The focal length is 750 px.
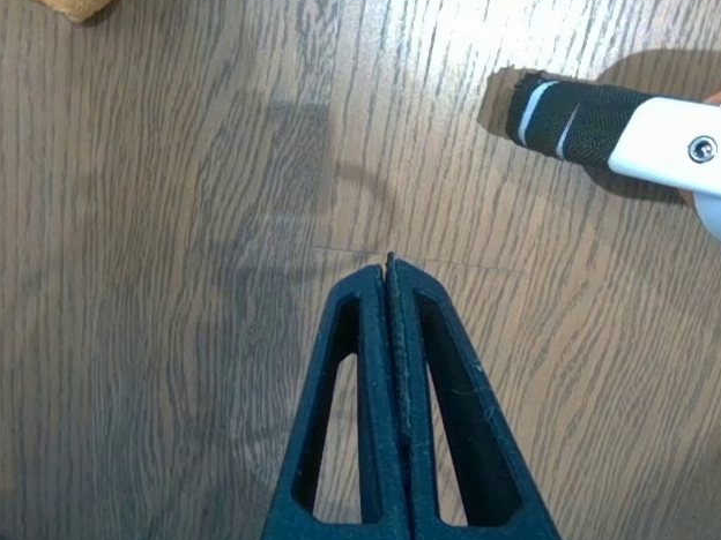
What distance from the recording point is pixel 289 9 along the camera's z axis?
0.375 metres

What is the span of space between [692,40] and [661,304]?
0.136 meters

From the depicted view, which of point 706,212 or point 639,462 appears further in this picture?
point 639,462

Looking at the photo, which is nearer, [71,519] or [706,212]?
[706,212]

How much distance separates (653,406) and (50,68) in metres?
0.380

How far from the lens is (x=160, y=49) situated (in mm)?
381

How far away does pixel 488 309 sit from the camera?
0.420 meters

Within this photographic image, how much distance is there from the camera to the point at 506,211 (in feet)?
1.321

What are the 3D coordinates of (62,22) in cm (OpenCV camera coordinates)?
(-15.0, -12.4, 37.8)

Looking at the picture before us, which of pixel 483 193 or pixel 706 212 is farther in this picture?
pixel 483 193

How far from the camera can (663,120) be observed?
27.9 cm

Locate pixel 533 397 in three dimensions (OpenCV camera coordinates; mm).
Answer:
(99, 75, 435)

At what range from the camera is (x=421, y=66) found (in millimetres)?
382

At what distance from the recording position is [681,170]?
279 mm

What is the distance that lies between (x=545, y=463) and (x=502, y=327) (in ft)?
0.308

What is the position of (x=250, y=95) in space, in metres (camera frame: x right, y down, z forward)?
(-0.057, -0.088, 0.387)

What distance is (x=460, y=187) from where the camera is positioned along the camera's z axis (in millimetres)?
399

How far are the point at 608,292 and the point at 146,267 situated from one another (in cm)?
25.5

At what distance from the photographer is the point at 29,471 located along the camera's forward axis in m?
0.457

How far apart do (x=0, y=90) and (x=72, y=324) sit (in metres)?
0.133

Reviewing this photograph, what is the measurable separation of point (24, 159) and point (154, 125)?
7.5 centimetres
